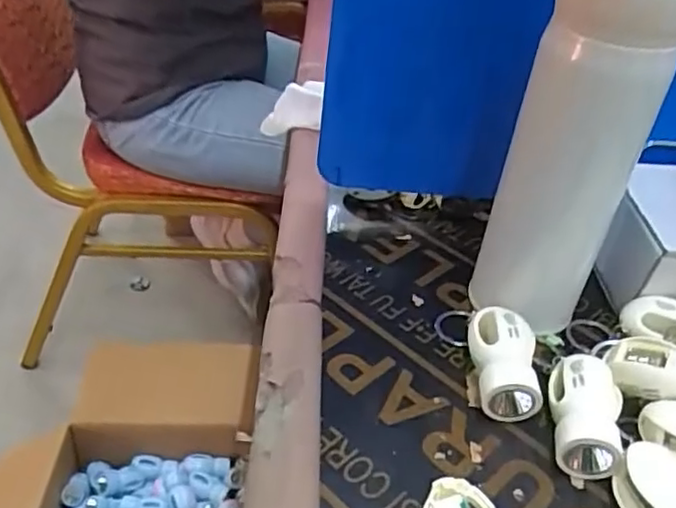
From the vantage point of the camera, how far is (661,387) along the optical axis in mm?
330

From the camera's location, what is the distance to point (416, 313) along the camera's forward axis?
40.1 centimetres

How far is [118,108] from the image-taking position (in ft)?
3.261

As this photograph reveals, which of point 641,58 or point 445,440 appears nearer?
point 641,58

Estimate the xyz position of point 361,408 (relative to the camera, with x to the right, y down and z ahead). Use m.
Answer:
(0.012, 0.081, 0.342)

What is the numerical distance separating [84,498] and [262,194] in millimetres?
512

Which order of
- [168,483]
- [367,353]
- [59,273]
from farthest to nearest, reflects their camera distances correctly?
[59,273] → [168,483] → [367,353]

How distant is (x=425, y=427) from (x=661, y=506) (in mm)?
110

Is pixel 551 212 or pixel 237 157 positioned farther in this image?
pixel 237 157

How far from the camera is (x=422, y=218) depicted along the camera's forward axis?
0.488m

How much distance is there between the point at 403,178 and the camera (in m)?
0.471

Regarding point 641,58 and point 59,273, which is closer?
point 641,58

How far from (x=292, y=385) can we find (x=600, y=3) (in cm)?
22.8

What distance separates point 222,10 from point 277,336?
0.719m

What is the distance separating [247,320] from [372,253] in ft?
3.199

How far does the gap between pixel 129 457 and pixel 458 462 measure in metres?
0.800

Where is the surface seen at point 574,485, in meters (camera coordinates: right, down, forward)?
(0.115, 0.113, 0.317)

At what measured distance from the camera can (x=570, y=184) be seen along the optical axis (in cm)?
35.9

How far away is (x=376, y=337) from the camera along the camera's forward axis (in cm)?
38.5

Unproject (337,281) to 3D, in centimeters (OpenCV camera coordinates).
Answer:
(0.0, 1.8, 41.9)

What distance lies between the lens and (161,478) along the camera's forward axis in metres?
0.958

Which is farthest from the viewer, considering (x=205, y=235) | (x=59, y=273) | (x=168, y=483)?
(x=205, y=235)

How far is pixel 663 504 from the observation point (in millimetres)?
285
